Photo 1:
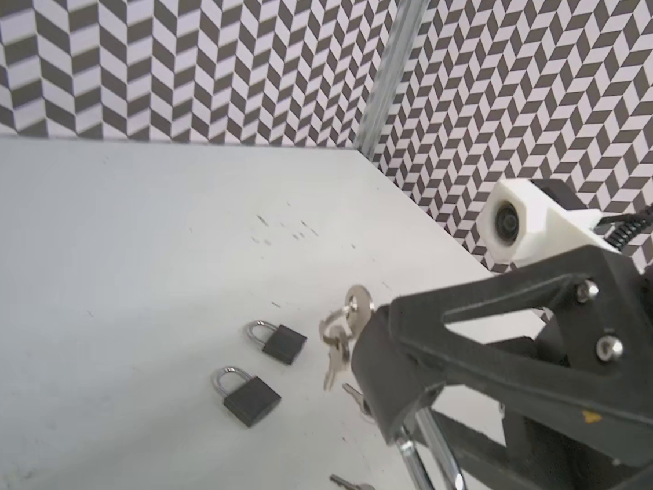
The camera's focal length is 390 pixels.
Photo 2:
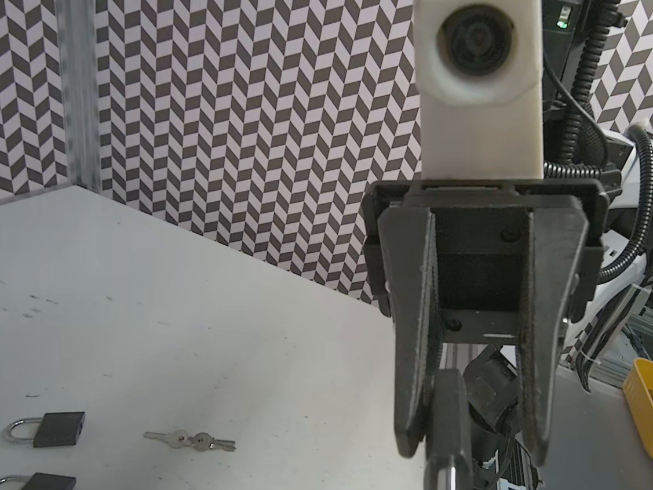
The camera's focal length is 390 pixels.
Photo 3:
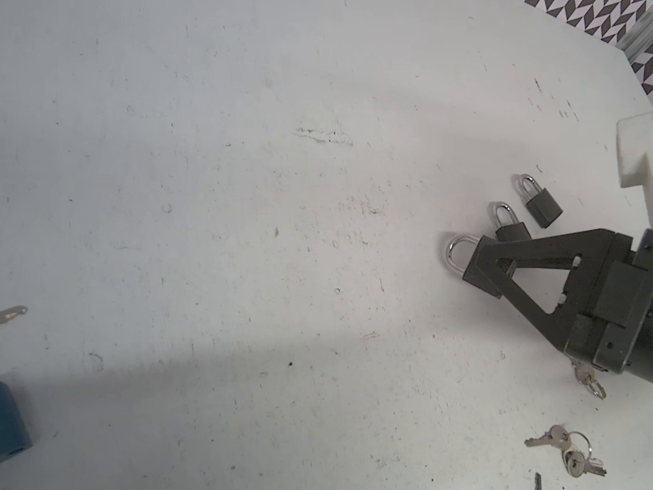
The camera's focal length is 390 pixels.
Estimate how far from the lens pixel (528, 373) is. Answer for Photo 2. It's roughly 9.3 centimeters from the lens.
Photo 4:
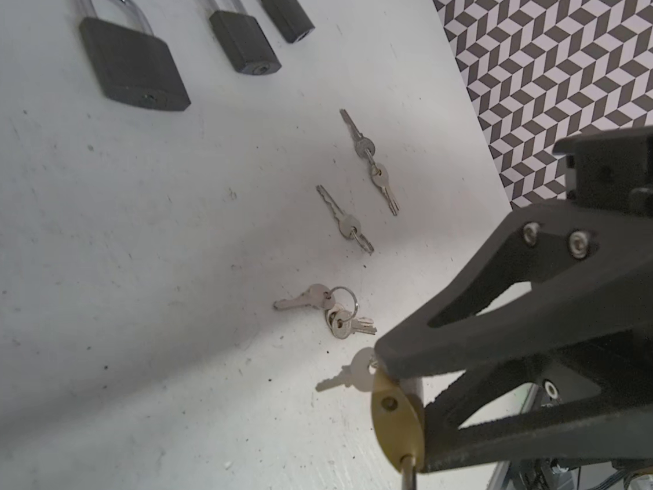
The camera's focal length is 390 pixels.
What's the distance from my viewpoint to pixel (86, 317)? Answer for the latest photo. Maybe 16.0 centimeters.
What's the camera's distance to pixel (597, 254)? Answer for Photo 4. 8.3 centimeters from the camera.
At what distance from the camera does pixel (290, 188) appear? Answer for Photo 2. Looks like 78.4 centimeters.
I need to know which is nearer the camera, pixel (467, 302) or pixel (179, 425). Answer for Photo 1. Pixel (467, 302) is closest.
